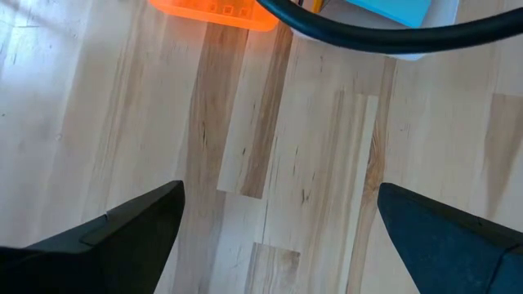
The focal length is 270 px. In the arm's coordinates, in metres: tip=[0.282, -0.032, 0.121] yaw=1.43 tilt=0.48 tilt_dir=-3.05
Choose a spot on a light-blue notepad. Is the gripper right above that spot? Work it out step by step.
Light-blue notepad: pixel (405, 11)
Going straight down, the gripper lands at: (293, 186)
Error right in the picture ≈ 0.103 m
Error up in the picture ≈ 0.153 m
Picture right, in the arm's axes = (cos(yaw), sin(yaw)) = (cos(1.43), sin(1.43)) = (0.140, 0.990)
Picture up, in the arm's axes = (-sin(yaw), cos(yaw)) = (-0.990, 0.140)
Move = error right × picture right + error up × picture up = 0.103 × (0.140, 0.990) + 0.153 × (-0.990, 0.140) = (-0.137, 0.123) m
Target = tip + move = (0.282, -0.032) + (-0.137, 0.123) = (0.145, 0.091) m
Length of the move = √((-0.137)² + 0.123²) = 0.184 m
Lined up (within 0.02 m)? 0.184 ≥ 0.02, so no
